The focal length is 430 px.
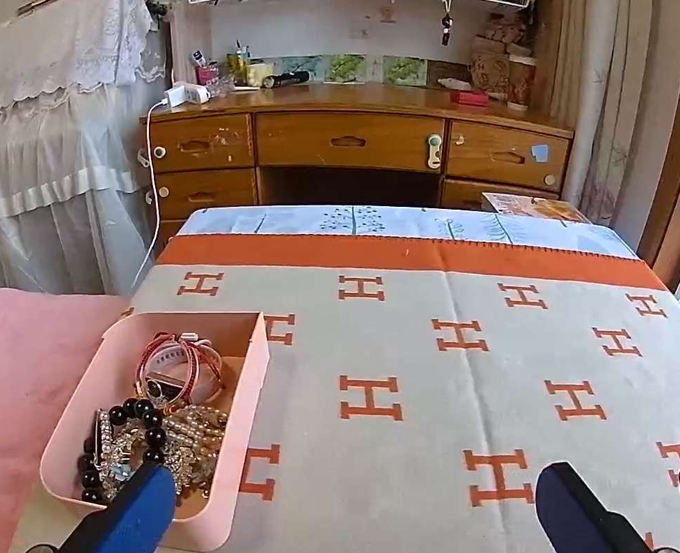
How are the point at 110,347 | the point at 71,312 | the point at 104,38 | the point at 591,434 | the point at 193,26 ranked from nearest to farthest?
1. the point at 591,434
2. the point at 110,347
3. the point at 71,312
4. the point at 104,38
5. the point at 193,26

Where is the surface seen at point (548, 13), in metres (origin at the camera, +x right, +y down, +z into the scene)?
(0.631, -0.859, 1.047)

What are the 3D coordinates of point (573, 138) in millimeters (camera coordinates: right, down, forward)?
(604, -387, 971)

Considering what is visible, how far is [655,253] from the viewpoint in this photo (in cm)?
81.8

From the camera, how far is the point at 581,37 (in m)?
0.86

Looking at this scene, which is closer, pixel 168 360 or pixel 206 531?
pixel 206 531

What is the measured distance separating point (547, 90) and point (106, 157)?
1.32m

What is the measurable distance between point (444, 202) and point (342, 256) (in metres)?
0.72

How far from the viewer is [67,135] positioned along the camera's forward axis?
1.02 m

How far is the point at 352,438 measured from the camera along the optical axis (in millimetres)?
284

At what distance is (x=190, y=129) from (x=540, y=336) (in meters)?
1.04

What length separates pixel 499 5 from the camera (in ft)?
3.94

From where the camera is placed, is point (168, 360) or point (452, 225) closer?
point (168, 360)

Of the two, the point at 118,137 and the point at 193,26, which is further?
the point at 193,26

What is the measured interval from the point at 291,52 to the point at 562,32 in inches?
36.57

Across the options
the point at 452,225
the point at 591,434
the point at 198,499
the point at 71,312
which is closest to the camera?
the point at 198,499

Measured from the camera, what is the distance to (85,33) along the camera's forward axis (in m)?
1.02

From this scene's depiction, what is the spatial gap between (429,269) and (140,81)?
1.18m

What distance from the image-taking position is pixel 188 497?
23.9cm

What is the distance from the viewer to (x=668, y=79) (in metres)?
0.71

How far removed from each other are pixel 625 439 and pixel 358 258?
33.8 cm

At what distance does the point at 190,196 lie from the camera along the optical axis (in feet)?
3.93

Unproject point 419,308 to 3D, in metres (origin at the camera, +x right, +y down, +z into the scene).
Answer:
(0.077, 0.030, 0.412)
